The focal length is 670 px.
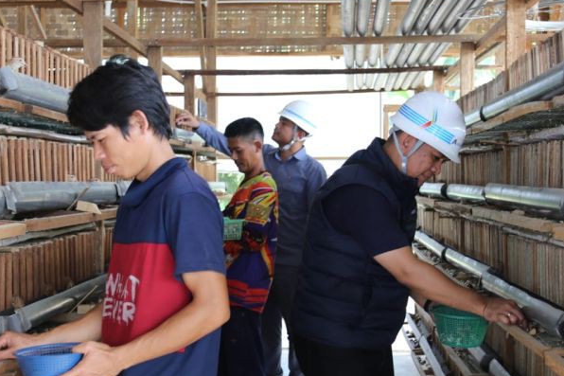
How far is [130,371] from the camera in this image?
1.72m

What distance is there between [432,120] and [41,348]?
1.50 metres

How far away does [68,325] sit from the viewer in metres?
2.03

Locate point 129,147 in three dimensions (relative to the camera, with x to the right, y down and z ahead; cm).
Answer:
(-40, -11, 176)

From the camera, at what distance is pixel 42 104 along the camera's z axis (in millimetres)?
2810

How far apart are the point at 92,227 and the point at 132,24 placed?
287 centimetres

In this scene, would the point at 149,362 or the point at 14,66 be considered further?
the point at 14,66

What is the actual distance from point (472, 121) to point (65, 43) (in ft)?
13.6

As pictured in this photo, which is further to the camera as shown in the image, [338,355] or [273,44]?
[273,44]

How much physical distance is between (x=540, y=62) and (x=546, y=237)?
2.76 ft

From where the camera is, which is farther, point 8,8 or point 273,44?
point 8,8

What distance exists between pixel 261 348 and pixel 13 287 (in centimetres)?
146

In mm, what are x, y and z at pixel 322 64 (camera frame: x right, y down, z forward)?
(790, -2412, 13212)

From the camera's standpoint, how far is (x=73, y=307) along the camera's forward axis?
10.3ft

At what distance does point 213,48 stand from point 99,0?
413 cm

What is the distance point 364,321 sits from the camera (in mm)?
2459

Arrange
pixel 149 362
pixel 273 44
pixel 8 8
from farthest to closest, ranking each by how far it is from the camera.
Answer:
pixel 8 8, pixel 273 44, pixel 149 362

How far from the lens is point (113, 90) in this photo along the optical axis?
1704 millimetres

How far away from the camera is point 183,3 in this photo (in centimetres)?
913

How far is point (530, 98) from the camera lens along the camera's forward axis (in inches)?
109

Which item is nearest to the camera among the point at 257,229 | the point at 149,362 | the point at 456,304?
the point at 149,362

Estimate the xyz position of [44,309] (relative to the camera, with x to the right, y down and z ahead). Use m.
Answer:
(-0.99, 0.51, 2.80)

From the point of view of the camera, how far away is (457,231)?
509 centimetres
